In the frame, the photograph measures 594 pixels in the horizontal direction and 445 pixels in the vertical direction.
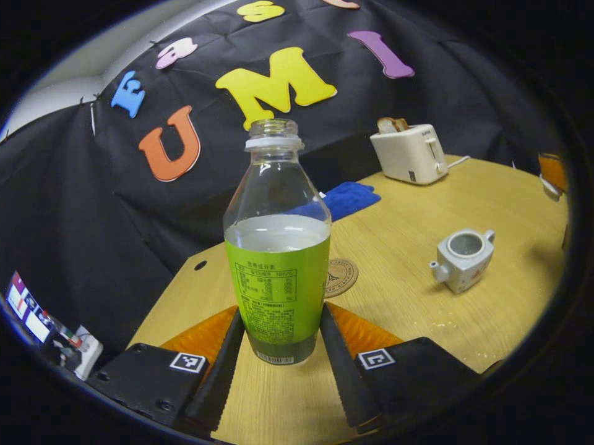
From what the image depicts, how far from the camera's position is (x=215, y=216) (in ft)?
2.139

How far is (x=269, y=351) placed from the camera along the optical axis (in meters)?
0.108

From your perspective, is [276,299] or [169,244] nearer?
[276,299]

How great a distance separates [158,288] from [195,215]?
1.378 ft

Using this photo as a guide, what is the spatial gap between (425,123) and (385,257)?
0.620 meters

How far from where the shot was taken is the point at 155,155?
1.825 feet

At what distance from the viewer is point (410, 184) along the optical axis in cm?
47.1

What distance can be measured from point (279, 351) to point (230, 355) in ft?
0.133

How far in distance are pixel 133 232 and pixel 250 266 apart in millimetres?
844

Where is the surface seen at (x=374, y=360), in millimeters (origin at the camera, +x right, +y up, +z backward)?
(36, -67, -60)

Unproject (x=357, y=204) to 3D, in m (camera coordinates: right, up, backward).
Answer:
(0.156, 0.053, -0.487)

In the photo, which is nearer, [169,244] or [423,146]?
[423,146]

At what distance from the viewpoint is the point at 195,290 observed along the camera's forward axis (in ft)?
1.367

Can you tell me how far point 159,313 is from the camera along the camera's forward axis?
0.362m

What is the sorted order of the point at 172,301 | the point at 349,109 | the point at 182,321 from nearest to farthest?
1. the point at 182,321
2. the point at 172,301
3. the point at 349,109

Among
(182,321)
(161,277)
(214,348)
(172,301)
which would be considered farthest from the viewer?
(161,277)

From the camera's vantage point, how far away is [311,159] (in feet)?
1.851

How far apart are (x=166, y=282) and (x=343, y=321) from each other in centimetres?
85.7

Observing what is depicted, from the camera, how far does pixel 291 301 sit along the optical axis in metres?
0.095

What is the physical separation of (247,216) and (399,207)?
408mm

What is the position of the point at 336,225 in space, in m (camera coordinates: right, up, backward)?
(0.093, -0.009, -0.447)

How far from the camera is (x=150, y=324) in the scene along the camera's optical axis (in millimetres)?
323

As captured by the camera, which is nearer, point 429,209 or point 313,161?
point 429,209
